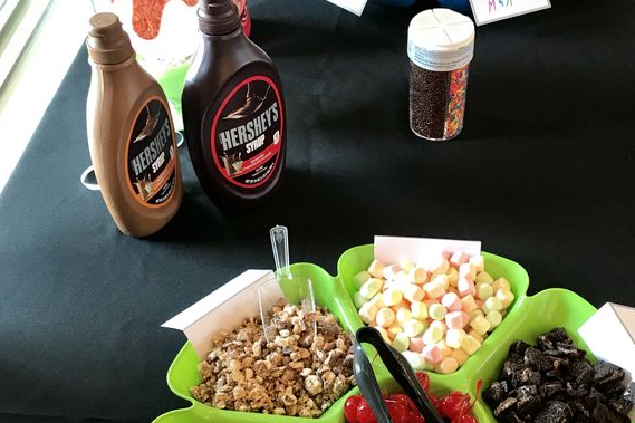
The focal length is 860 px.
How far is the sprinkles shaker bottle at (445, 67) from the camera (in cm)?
110.4
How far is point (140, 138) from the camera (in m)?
0.957
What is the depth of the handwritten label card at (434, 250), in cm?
99.2
